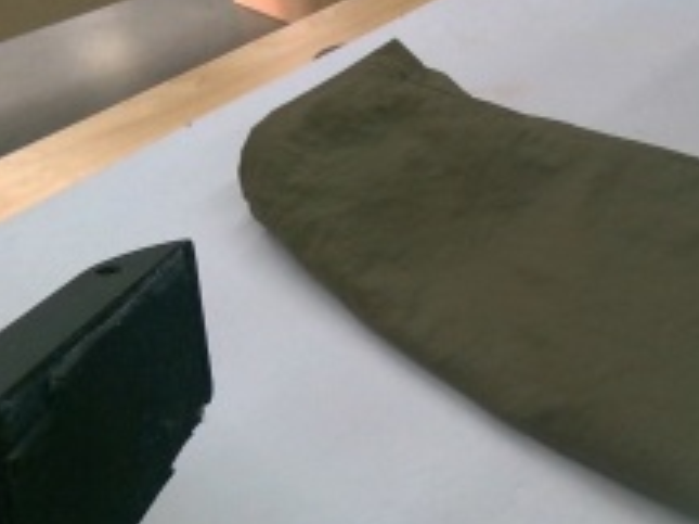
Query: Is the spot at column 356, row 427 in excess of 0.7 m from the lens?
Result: No.
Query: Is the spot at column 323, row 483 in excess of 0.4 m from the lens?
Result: No.
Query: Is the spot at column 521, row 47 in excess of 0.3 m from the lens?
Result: Yes.
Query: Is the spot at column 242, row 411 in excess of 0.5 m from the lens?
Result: No.
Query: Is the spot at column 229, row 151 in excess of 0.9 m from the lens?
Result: No.
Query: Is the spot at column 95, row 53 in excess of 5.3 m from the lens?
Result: No.
